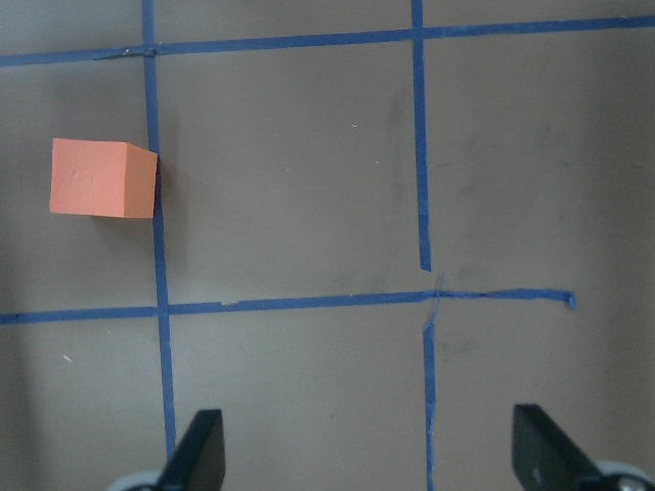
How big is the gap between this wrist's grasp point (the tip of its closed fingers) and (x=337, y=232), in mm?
284

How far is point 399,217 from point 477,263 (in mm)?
83

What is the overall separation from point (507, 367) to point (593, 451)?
0.115 m

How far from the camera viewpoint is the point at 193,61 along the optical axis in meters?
0.429

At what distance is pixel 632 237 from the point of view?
0.432 metres

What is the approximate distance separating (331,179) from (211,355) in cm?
19.7

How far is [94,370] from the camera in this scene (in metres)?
0.444

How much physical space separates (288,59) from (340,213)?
0.146 meters

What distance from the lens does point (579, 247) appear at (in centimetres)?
43.3

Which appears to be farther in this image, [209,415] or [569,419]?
[569,419]

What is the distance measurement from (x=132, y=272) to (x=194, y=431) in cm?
34.2

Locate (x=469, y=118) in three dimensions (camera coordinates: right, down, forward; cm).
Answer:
(12.6, -11.6, 42.7)

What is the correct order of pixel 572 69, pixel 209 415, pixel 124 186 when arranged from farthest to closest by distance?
pixel 572 69, pixel 124 186, pixel 209 415

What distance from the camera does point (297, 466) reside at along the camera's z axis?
447 mm

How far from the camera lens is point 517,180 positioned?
1.411 feet

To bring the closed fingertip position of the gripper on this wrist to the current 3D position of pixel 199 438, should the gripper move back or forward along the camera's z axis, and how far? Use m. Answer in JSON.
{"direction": "back", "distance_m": 0.034}

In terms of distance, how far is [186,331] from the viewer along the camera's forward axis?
441 millimetres

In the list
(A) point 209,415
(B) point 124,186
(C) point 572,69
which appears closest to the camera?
(A) point 209,415

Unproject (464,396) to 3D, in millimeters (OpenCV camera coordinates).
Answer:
(126, 139, 442)

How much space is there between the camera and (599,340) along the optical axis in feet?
1.435

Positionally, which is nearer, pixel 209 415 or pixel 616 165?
pixel 209 415

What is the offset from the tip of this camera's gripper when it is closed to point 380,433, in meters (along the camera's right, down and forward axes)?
(0.036, 0.116, 0.284)

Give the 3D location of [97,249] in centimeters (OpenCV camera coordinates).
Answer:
(-21.4, 0.2, 43.8)

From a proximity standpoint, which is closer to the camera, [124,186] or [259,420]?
[124,186]

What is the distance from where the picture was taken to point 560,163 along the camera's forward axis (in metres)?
0.429

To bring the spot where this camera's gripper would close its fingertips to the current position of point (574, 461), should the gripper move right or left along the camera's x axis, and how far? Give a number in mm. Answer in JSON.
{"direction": "right", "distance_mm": 46}

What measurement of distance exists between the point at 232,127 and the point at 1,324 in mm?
285
